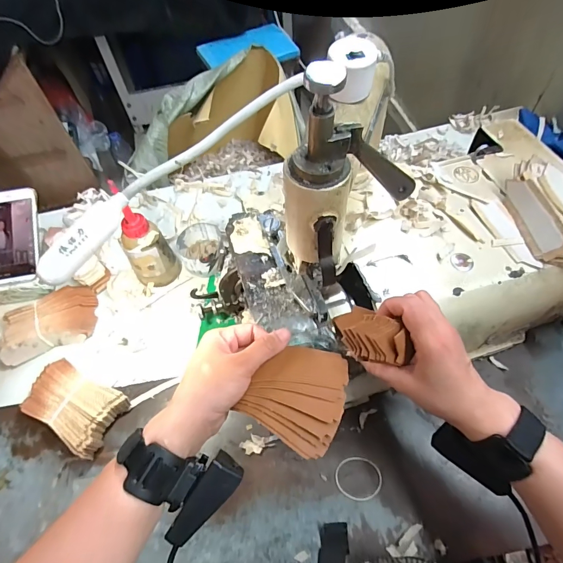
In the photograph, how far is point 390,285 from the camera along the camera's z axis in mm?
398

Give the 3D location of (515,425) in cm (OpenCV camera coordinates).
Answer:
(18.8, 11.6, 29.7)

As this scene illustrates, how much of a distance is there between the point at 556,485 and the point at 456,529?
0.164 m

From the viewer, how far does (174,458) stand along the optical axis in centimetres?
27.7

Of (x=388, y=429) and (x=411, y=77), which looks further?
(x=411, y=77)

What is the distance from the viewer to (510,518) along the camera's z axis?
1.284ft

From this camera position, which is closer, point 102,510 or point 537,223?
point 102,510

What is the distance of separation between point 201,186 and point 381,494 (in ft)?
1.788

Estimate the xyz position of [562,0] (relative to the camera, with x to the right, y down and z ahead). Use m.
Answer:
(0.463, -0.463, 0.610)

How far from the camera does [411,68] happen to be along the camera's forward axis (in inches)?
39.05

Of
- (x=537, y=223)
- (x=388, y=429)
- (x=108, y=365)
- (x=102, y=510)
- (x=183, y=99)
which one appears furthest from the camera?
(x=183, y=99)

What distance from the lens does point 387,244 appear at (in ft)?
1.392

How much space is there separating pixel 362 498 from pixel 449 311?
23.0 cm

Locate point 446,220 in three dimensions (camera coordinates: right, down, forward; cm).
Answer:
(19.4, -7.2, 43.3)

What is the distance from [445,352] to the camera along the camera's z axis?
0.997 feet

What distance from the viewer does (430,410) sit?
12.70 inches

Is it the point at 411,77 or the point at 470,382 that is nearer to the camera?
the point at 470,382

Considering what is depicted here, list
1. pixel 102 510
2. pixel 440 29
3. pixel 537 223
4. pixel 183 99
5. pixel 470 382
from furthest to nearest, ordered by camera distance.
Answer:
1. pixel 183 99
2. pixel 440 29
3. pixel 537 223
4. pixel 470 382
5. pixel 102 510

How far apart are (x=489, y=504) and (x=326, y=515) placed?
179mm

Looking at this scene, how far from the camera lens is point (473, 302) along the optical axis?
1.299 feet

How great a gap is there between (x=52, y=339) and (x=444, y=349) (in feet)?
1.596

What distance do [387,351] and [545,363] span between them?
30.5 centimetres

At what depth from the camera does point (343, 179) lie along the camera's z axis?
0.258 meters
